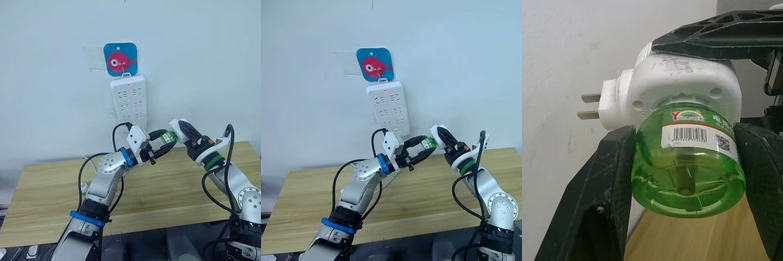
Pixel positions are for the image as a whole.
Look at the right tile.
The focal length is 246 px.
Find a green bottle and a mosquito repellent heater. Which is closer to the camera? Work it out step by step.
Green bottle: at (689, 165), depth ≈ 7.7 cm
Mosquito repellent heater: at (675, 88), depth ≈ 9.8 cm
Compare the depths: 7.7 < 9.8
Closer: green bottle
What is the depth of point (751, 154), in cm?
8.0
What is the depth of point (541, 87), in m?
0.297
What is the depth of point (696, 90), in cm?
9.8
